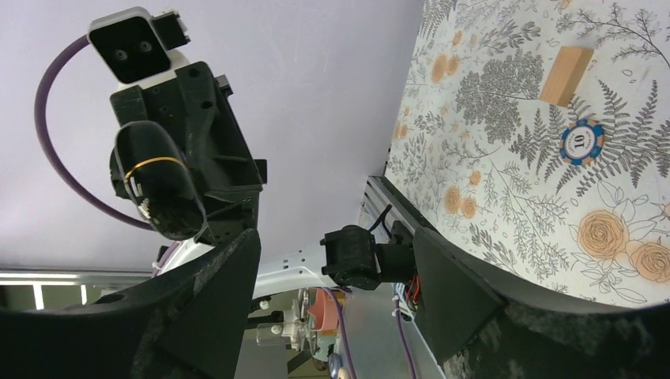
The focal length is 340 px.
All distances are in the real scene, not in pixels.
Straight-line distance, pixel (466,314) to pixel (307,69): 69.2 centimeters.
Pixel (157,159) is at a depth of 12.7 centimeters.
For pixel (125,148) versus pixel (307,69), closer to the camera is pixel (125,148).
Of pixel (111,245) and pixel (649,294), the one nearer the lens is pixel (649,294).
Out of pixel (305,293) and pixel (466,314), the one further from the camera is pixel (305,293).
